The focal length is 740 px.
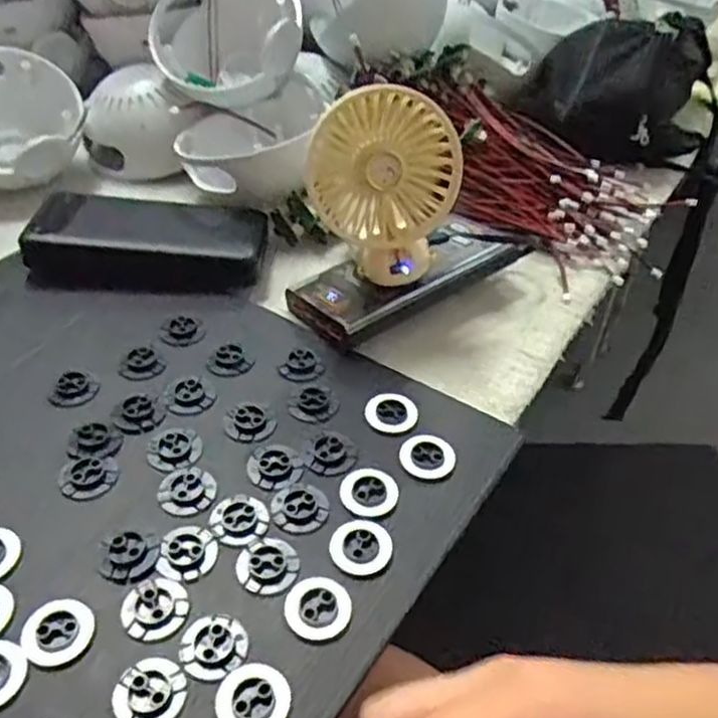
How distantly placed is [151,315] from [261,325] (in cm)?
6.9

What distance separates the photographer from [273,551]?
1.115ft

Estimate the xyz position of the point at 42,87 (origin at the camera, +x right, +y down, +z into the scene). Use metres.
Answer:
(-0.244, -0.209, 0.568)

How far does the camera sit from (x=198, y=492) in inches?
14.30

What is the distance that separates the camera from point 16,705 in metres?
0.286

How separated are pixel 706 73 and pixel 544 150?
1.000ft

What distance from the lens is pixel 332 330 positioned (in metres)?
0.444

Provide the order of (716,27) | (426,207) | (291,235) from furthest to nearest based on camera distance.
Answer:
(716,27)
(291,235)
(426,207)

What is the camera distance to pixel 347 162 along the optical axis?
1.364 ft

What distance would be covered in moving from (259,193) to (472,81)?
8.71 inches

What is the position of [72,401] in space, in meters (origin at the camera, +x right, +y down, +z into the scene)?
(-0.156, 0.023, 0.402)

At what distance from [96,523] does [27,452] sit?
61 millimetres

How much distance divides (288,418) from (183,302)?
0.118 meters

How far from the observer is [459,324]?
48.0 centimetres

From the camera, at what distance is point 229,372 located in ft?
1.398

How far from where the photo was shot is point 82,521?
346 millimetres

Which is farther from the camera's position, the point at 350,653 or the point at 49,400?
the point at 49,400

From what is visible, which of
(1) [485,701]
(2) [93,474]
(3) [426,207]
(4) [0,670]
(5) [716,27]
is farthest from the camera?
(5) [716,27]

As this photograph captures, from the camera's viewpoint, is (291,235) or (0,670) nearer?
(0,670)

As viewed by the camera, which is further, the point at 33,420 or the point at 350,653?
the point at 33,420

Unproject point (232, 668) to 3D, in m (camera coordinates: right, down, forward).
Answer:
(-0.052, 0.126, 0.301)

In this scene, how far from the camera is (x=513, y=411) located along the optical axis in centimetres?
42.9

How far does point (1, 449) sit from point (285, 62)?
34.5 centimetres
